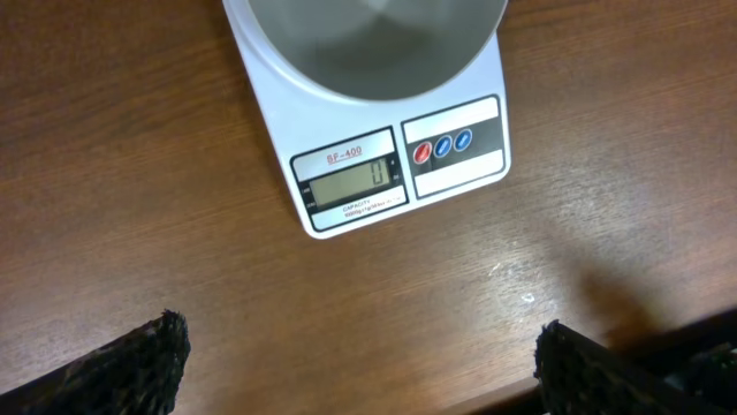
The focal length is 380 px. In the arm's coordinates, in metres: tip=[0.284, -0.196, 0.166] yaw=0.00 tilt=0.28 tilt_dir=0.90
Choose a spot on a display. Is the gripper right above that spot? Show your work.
Display: pixel (354, 183)
Where the gripper would land: (325, 203)
Error right in the picture ~ 0.019 m
Error up in the picture ~ 0.013 m
Picture right, in the arm's axes = (cos(yaw), sin(yaw)) = (cos(0.00), sin(0.00)) = (1.000, 0.000)
Picture up, in the arm's axes = (-sin(yaw), cos(yaw)) = (0.000, 1.000)
Move = error right * picture right + error up * picture up = 0.019 * (1.000, 0.000) + 0.013 * (0.000, 1.000) = (0.019, 0.013) m
New position = tip + move = (0.284, -0.196) + (0.019, 0.013) = (0.303, -0.183) m
Distance to move = sqrt(0.019**2 + 0.013**2) = 0.023 m
Lined up (within 0.02 m)? 0.023 >= 0.02, so no
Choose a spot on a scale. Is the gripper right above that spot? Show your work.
Scale: pixel (276, 127)
Where the gripper would land: (325, 203)
Error right in the picture ~ -0.028 m
Error up in the picture ~ 0.049 m
Picture right, in the arm's axes = (cos(yaw), sin(yaw)) = (cos(0.00), sin(0.00)) = (1.000, 0.000)
Picture up, in the arm's axes = (-sin(yaw), cos(yaw)) = (0.000, 1.000)
Move = error right * picture right + error up * picture up = -0.028 * (1.000, 0.000) + 0.049 * (0.000, 1.000) = (-0.028, 0.049) m
New position = tip + move = (0.284, -0.196) + (-0.028, 0.049) = (0.256, -0.147) m
Distance to move = sqrt((-0.028)**2 + 0.049**2) = 0.056 m
Lined up (within 0.02 m)? 0.056 >= 0.02, so no
